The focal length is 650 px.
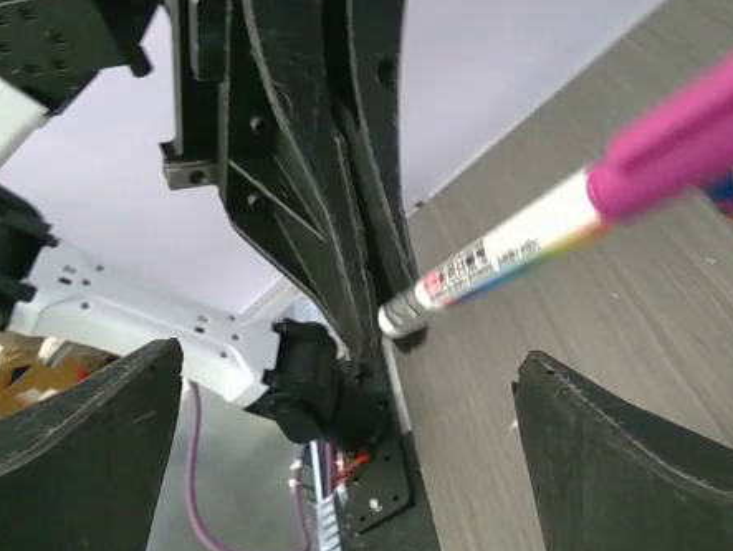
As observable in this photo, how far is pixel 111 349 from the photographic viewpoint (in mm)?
474

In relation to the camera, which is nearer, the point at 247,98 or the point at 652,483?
the point at 652,483

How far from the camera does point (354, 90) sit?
0.620ft

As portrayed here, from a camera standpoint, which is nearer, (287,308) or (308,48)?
(308,48)

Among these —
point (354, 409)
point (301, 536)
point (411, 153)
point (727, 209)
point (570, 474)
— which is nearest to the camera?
point (570, 474)

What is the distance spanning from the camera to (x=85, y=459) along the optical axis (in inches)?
3.67

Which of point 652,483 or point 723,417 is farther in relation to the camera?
point 723,417

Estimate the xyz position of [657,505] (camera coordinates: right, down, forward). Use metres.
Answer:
(0.035, 0.028, 0.077)

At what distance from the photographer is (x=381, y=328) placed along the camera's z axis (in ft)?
0.603

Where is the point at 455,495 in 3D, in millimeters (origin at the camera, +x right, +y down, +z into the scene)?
(72, 178, 522)

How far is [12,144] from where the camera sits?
321 mm

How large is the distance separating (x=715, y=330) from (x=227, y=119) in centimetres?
37.8

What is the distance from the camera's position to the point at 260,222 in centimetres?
22.1

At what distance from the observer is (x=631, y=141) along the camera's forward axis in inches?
3.55

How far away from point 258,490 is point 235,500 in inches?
1.70

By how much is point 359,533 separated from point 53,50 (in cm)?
46.0

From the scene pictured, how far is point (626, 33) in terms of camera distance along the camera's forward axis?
653 millimetres

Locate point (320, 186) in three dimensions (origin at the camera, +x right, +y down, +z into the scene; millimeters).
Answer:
(-13, -25, 184)

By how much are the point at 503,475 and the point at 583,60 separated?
440mm

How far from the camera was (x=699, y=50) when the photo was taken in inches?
22.56

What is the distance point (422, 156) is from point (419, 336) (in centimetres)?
62.9

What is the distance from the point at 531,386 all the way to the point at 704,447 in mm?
46

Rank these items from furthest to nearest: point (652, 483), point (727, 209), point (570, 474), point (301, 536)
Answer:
point (301, 536) > point (727, 209) > point (570, 474) > point (652, 483)
